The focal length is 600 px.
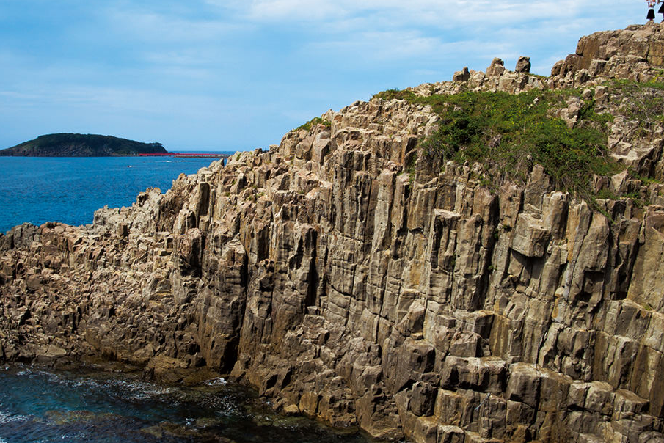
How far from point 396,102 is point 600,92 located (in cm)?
1428

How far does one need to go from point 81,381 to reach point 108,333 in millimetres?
5052

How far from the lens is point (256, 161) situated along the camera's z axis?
52.7 meters

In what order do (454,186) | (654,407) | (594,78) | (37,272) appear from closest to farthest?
(654,407) < (454,186) < (594,78) < (37,272)

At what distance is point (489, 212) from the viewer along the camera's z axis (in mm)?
36036

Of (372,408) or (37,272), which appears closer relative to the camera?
(372,408)

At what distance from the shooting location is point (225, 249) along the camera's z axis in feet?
145

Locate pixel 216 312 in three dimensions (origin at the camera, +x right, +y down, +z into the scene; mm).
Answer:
(-8498, 6727, 43413)

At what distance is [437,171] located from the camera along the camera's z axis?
3910cm

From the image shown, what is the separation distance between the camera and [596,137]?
125ft

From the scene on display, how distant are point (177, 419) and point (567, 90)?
34176 mm

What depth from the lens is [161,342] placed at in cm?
4450

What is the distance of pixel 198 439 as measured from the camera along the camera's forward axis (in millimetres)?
34030

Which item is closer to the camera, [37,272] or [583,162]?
[583,162]

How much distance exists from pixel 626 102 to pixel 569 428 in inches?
824

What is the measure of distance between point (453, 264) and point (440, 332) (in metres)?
4.13

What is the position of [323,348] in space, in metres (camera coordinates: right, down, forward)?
(-0.63, 8.51, 39.97)

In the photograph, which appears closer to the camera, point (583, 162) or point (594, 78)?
point (583, 162)

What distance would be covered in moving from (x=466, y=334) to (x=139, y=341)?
24.7 meters

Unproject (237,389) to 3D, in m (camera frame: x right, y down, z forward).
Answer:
(-6.60, 11.71, 40.81)

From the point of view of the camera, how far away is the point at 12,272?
53468mm

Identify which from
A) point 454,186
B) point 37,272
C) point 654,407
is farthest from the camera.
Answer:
point 37,272

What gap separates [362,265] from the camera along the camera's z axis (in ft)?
132
